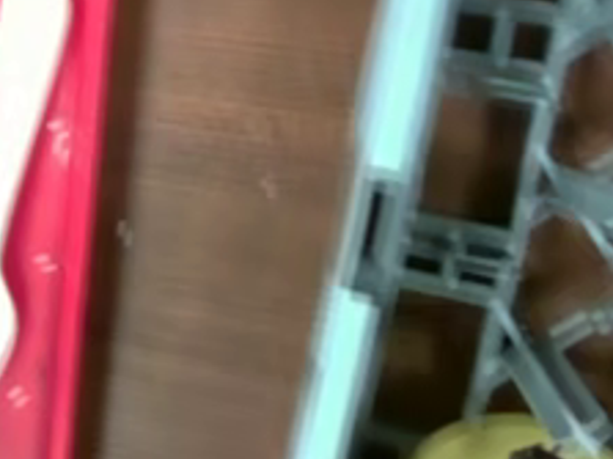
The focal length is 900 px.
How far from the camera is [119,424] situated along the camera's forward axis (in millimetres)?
328

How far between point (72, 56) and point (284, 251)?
10.2 centimetres

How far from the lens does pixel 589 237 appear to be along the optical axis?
0.993 feet

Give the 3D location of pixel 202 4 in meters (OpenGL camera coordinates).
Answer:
(-0.037, 0.079, -0.306)

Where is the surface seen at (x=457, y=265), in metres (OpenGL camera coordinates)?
(0.047, -0.011, -0.297)

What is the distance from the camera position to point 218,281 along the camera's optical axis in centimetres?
31.8

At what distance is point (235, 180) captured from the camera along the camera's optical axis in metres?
0.313

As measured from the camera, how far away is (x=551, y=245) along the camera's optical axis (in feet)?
1.005

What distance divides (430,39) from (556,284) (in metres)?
0.131

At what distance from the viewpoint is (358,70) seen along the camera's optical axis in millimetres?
305

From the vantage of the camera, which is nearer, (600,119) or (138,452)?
(600,119)

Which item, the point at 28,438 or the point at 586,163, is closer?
the point at 586,163

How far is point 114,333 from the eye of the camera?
32.4 centimetres

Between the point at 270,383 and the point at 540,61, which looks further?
the point at 270,383

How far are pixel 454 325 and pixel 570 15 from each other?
0.106m

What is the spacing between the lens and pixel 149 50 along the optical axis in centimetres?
31.0

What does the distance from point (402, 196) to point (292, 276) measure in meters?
0.108

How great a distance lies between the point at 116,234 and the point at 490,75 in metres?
0.139

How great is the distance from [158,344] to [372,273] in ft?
0.429

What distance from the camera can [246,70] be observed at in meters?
0.308

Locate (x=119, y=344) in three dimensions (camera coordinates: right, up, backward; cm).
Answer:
(-6.9, -4.2, -32.4)
